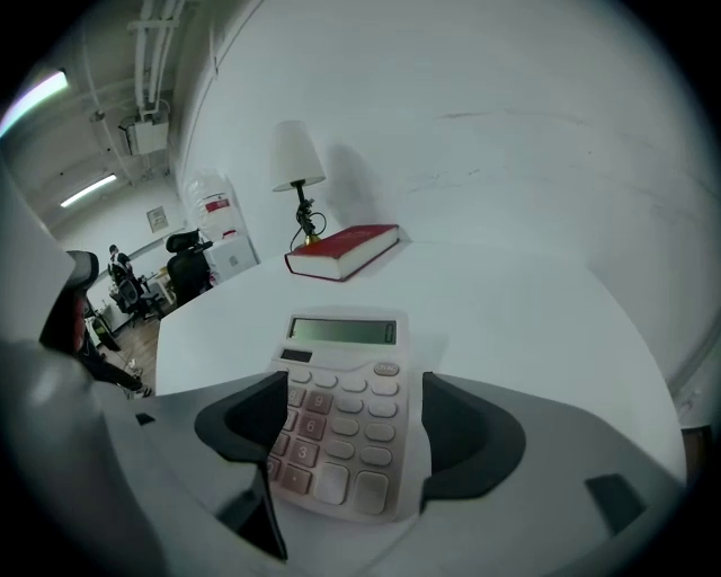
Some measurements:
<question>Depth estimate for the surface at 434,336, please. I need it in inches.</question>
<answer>Close to 7.0 in.</answer>
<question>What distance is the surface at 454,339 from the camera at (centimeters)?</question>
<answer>It's about 16.7 cm away.</answer>
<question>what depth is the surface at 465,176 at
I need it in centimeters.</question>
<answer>I'd estimate 30.8 cm.</answer>
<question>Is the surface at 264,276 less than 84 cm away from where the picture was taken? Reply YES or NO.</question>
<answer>YES</answer>
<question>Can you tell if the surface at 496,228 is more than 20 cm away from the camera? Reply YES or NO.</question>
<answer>YES</answer>
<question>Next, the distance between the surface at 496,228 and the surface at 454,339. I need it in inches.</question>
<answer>13.1 in</answer>
